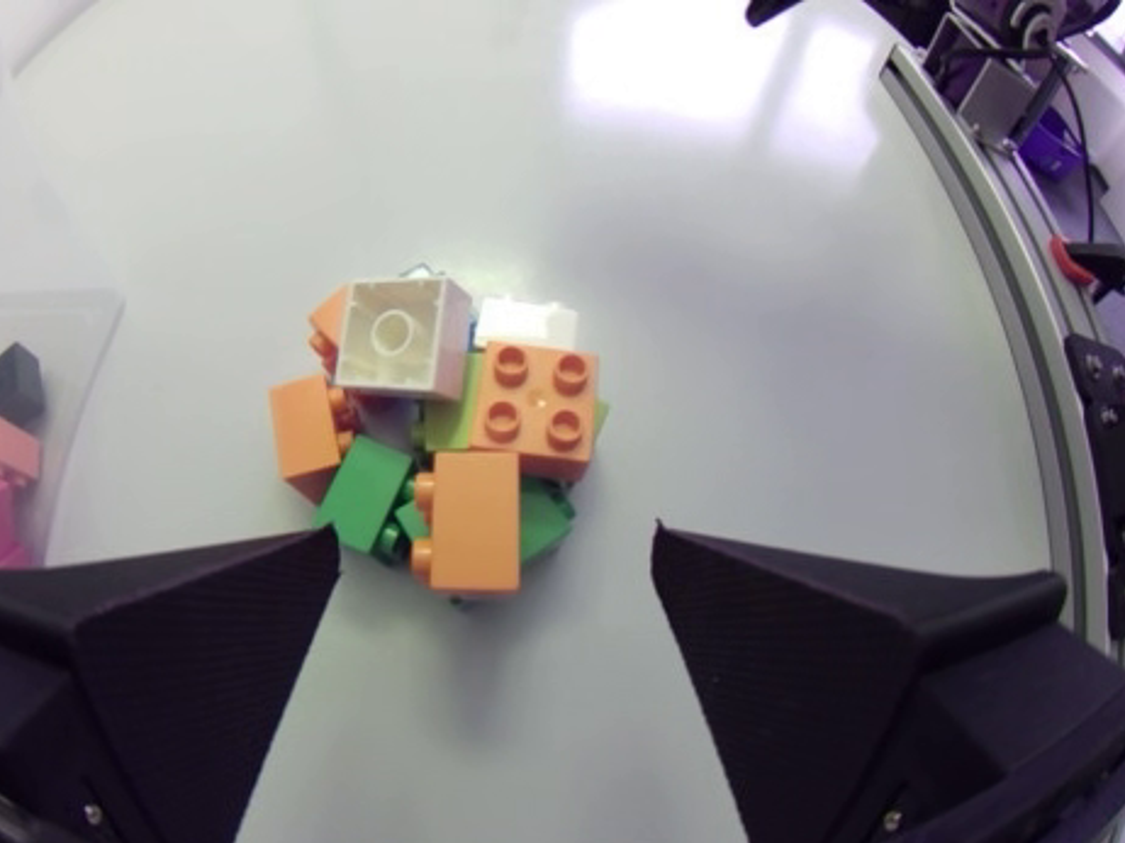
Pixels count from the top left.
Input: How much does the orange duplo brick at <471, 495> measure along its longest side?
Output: 1.3 inches.
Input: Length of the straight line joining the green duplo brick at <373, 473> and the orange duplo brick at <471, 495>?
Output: 1.7 inches.
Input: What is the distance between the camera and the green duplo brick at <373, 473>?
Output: 6.1 inches.
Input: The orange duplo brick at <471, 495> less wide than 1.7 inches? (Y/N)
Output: Y.
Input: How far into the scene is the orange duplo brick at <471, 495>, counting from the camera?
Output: 4.8 inches.
